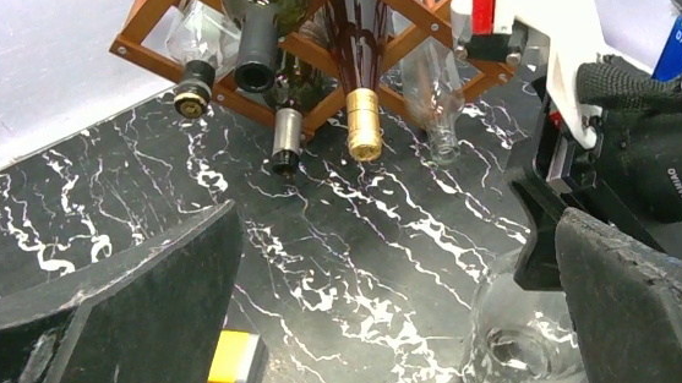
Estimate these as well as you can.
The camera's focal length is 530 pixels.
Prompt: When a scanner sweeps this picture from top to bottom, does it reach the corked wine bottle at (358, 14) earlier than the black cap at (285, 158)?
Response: yes

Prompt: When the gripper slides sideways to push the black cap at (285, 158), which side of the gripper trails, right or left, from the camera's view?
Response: right

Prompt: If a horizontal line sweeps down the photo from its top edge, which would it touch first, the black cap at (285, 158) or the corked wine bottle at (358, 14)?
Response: the corked wine bottle

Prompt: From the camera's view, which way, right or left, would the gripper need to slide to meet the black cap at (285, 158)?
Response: left

